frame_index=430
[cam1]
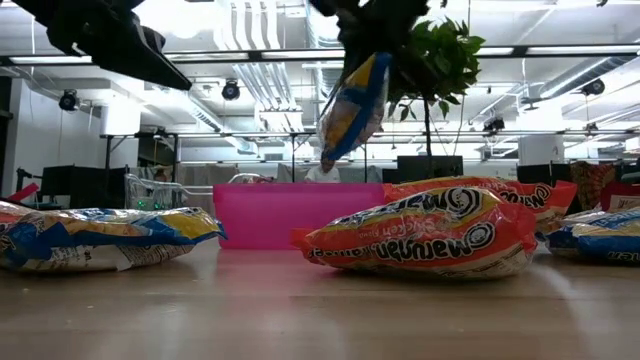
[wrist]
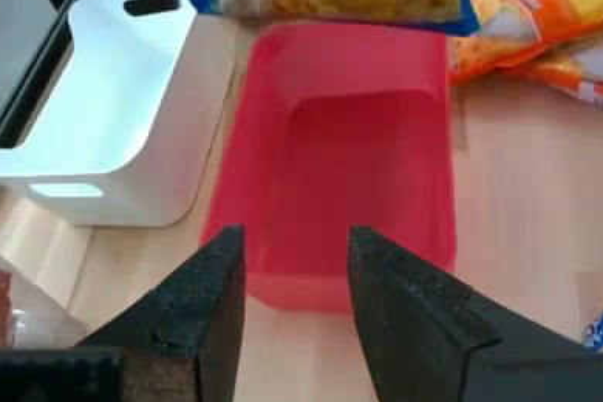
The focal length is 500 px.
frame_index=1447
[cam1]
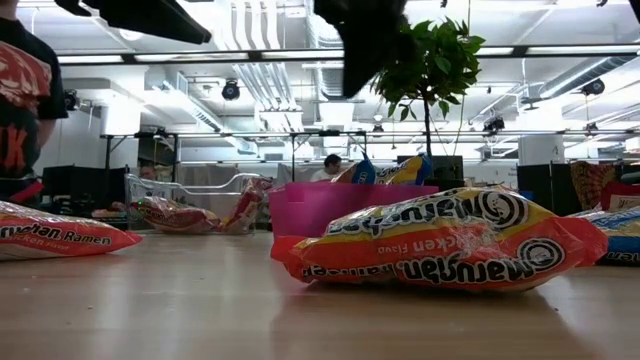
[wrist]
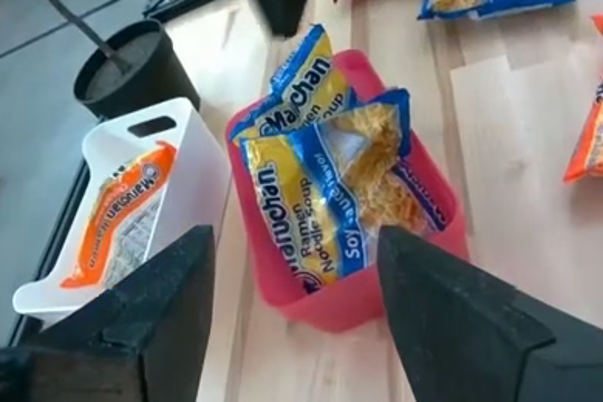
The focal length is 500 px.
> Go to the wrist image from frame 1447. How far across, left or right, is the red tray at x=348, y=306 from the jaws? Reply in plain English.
Roughly 48mm right.
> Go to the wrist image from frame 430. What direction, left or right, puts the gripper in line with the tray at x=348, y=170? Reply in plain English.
Right, that's it.
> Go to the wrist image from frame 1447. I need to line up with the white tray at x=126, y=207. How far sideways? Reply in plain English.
About 110mm left, I think.
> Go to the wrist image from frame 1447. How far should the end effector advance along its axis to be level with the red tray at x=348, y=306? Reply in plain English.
Approx. 158mm.
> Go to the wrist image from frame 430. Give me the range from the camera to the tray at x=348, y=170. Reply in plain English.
Roughly 337mm from the viewpoint.
